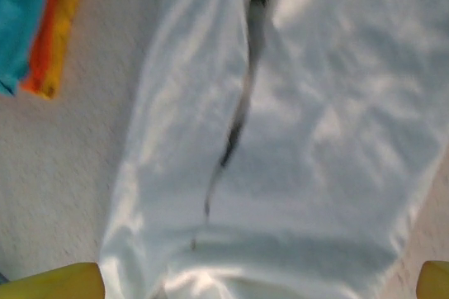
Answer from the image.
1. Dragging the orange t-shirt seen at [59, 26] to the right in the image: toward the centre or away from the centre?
toward the centre
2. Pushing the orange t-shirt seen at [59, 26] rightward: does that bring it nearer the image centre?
yes
